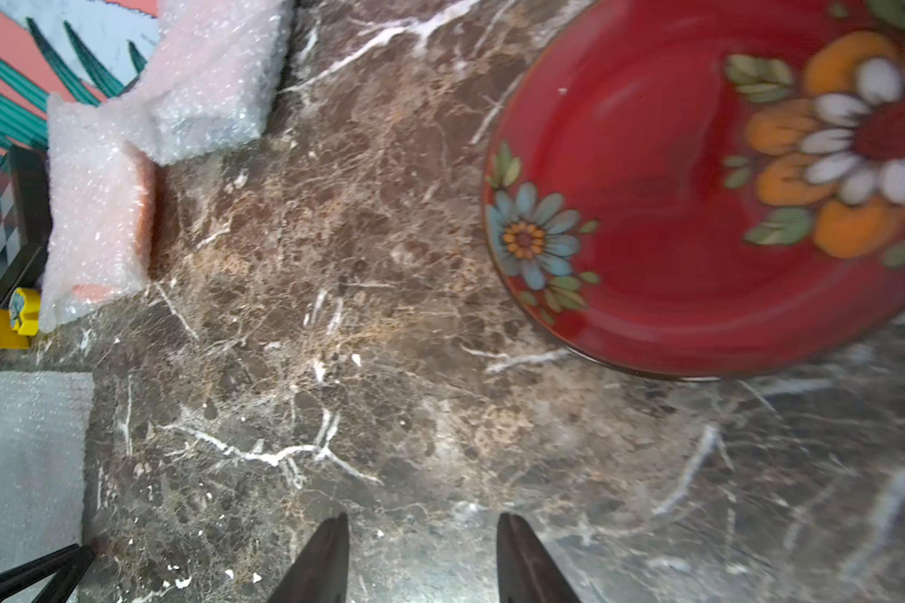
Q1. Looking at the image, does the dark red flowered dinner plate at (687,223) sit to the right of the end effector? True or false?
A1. true

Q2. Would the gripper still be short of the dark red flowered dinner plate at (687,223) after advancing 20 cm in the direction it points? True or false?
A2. false

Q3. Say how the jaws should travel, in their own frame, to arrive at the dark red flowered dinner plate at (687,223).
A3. 11.4 cm to the right, 5.7 cm up, 9.4 cm forward

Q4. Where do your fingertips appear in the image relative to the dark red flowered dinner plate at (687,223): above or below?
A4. below

